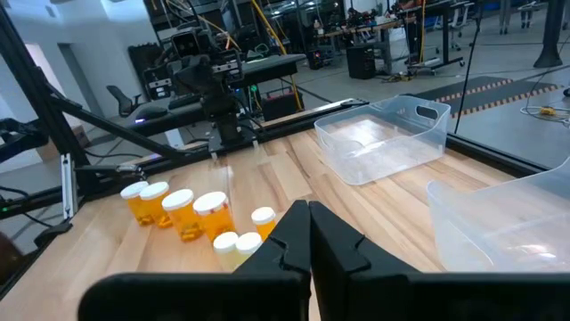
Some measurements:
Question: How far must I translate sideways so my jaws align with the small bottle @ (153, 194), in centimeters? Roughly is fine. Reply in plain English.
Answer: Relative to the jaws, the side-to-side position of the small bottle @ (153, 194) is 21 cm to the left.

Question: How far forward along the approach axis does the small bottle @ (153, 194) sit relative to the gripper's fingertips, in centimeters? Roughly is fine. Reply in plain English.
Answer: Along the tool axis, the small bottle @ (153, 194) sits beyond the tool tip by 31 cm.

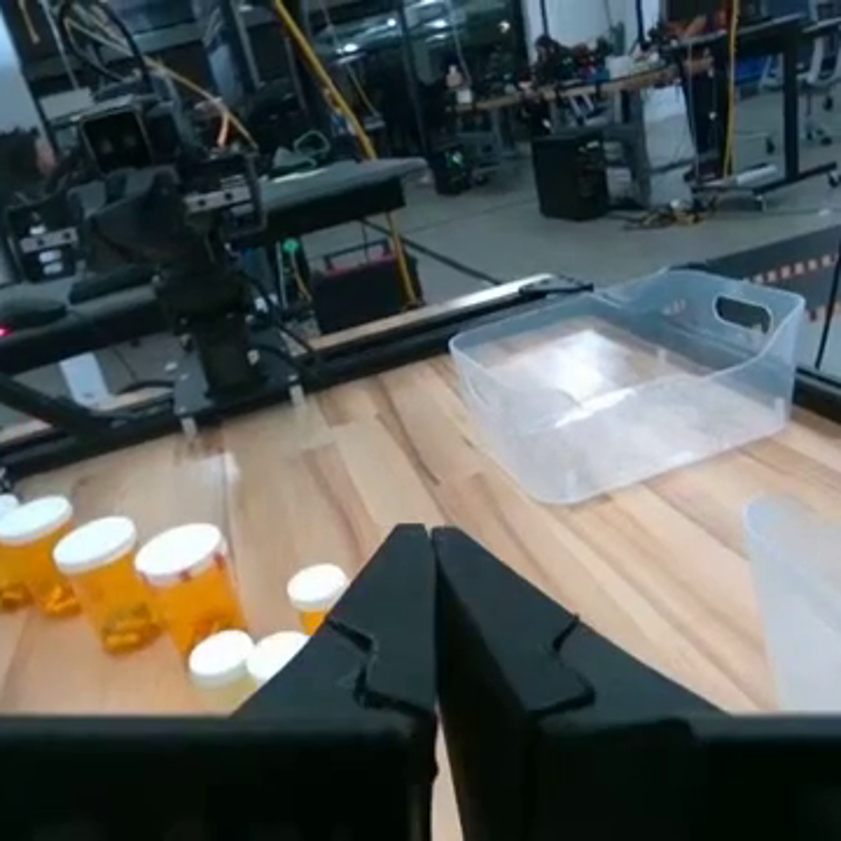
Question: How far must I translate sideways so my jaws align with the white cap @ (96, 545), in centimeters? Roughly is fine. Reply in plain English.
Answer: Relative to the jaws, the side-to-side position of the white cap @ (96, 545) is 16 cm to the left.

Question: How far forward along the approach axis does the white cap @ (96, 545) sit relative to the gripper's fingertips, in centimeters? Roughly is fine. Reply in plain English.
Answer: Along the tool axis, the white cap @ (96, 545) sits beyond the tool tip by 27 cm.

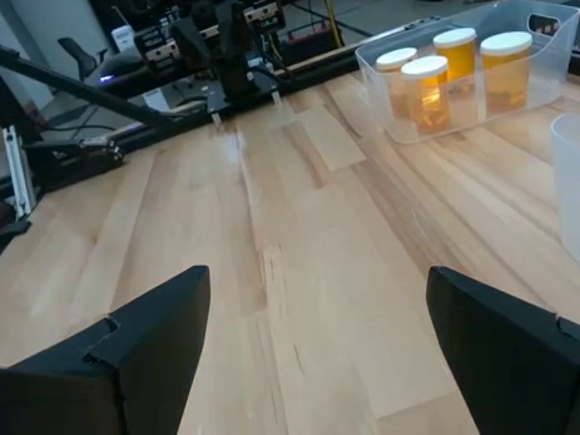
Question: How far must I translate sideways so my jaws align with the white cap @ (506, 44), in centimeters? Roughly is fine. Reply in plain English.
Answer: Relative to the jaws, the side-to-side position of the white cap @ (506, 44) is 20 cm to the right.

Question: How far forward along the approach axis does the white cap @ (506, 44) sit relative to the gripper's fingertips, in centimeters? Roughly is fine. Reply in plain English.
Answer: Along the tool axis, the white cap @ (506, 44) sits beyond the tool tip by 33 cm.

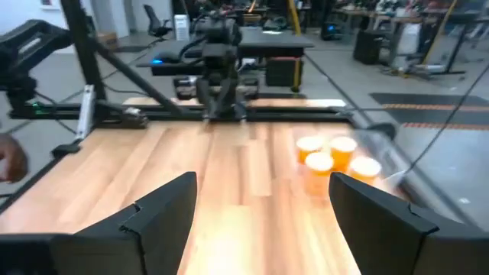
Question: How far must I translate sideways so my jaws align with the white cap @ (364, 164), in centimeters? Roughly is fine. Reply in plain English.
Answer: Relative to the jaws, the side-to-side position of the white cap @ (364, 164) is 20 cm to the right.

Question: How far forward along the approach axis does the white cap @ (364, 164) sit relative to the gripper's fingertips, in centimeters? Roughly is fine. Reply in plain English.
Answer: Along the tool axis, the white cap @ (364, 164) sits beyond the tool tip by 30 cm.

